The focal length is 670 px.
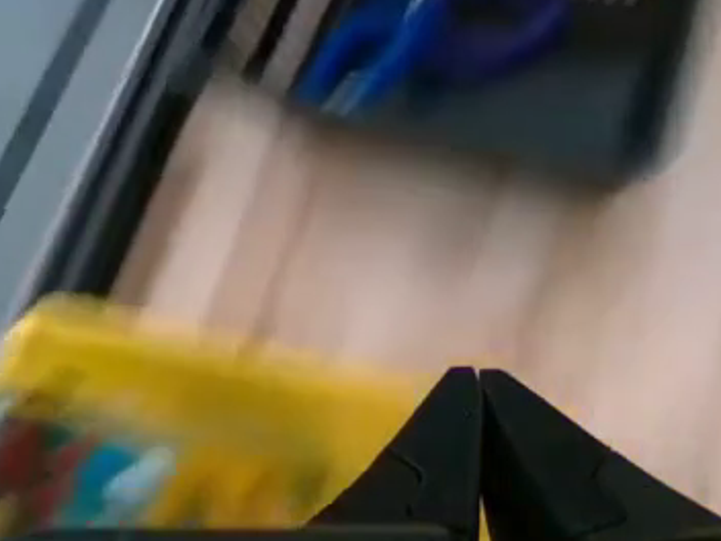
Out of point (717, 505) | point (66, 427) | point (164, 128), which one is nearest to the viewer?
point (66, 427)

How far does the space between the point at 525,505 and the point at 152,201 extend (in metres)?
0.239

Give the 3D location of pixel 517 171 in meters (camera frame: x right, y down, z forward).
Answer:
(0.058, -0.036, 0.240)

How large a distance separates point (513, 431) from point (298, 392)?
10.8cm

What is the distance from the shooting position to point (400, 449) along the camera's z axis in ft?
0.247

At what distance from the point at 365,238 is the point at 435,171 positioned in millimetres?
37

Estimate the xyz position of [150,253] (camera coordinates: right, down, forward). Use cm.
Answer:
(-8.3, -0.7, 27.2)

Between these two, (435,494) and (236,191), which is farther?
(236,191)

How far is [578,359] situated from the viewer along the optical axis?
0.212 meters

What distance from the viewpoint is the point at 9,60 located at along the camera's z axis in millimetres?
1569

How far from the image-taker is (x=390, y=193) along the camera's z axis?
0.252 metres

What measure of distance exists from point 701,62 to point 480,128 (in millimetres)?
85

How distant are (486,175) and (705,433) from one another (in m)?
0.115

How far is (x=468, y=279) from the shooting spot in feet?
0.761

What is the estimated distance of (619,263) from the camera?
0.719ft

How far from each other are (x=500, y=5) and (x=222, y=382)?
0.179 metres

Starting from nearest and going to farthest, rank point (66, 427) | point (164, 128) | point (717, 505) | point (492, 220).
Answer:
point (66, 427), point (717, 505), point (492, 220), point (164, 128)

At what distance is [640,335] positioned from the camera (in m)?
0.209

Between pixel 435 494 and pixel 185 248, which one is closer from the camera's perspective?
pixel 435 494

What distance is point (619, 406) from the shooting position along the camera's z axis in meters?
0.204

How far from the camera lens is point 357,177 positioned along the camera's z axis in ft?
0.847

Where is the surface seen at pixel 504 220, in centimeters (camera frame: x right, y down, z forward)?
(5.2, -1.8, 23.6)

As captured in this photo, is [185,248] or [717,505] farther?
[185,248]
